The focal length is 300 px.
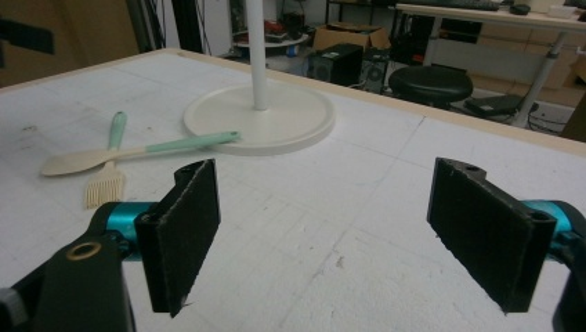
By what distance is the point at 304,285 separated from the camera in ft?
0.689

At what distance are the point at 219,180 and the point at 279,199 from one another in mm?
69

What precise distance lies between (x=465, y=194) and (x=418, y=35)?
3.004m

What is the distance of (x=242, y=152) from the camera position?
1.117 ft

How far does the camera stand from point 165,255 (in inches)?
2.62

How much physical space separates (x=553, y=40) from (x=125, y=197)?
2.238 meters

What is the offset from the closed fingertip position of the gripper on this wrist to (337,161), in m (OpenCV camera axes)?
(0.041, -0.011, 0.223)

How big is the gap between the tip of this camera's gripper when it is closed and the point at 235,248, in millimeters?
146

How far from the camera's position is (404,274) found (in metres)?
0.218

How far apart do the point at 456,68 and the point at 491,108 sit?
309 mm

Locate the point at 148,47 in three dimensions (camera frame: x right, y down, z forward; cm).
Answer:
(-101.4, -82.2, 208.9)

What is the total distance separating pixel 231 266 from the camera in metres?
0.222

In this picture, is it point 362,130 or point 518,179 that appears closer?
point 518,179

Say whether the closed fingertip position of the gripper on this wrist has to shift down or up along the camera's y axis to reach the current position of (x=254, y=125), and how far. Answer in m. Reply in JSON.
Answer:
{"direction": "up", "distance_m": 0.057}

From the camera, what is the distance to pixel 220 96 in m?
0.456

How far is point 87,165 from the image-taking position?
1.040 ft

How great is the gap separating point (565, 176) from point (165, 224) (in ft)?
1.333

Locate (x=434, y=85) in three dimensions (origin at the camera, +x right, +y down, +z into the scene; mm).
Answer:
(526, -298, 1113)

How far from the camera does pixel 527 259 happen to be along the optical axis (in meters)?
0.064

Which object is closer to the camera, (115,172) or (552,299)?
(552,299)

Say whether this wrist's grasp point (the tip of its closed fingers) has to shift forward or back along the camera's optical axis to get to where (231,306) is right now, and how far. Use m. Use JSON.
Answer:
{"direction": "forward", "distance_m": 0.085}

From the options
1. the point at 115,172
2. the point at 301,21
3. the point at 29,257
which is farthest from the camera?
the point at 301,21

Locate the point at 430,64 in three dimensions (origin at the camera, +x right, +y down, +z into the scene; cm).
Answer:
(84.3, -62.0, 183.8)

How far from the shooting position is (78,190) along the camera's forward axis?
0.954 feet

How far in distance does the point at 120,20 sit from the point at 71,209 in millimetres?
1987

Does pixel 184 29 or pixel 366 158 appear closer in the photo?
pixel 366 158

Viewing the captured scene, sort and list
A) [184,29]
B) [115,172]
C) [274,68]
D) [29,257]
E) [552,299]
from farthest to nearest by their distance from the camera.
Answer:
[274,68], [184,29], [115,172], [29,257], [552,299]
